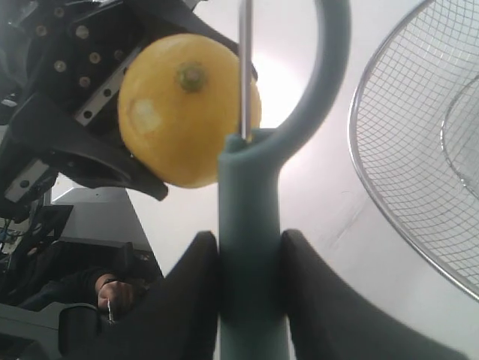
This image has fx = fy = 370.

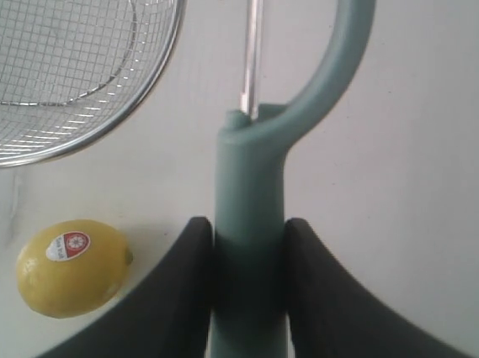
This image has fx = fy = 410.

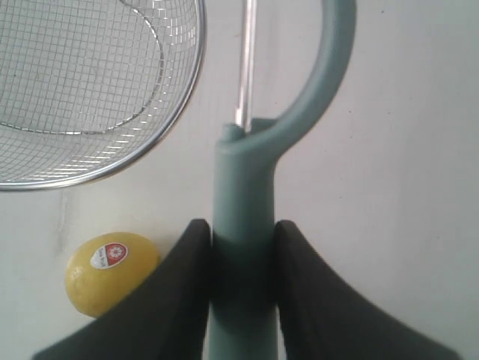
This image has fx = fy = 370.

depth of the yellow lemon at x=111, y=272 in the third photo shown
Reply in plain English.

232mm, roughly.

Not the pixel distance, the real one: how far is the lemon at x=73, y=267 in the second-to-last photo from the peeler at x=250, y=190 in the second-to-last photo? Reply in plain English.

Straight line: 161mm.

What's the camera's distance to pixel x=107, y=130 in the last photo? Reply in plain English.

Around 293mm.

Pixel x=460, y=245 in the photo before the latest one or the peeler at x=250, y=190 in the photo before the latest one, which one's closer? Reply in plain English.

The peeler at x=250, y=190 in the photo before the latest one, I think.

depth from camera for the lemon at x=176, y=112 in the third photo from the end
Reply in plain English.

117mm, roughly.

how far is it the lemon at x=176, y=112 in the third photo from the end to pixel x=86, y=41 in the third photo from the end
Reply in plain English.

I'd say 85mm.

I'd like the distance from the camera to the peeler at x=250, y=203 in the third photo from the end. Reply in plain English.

Roughly 99mm from the viewpoint.

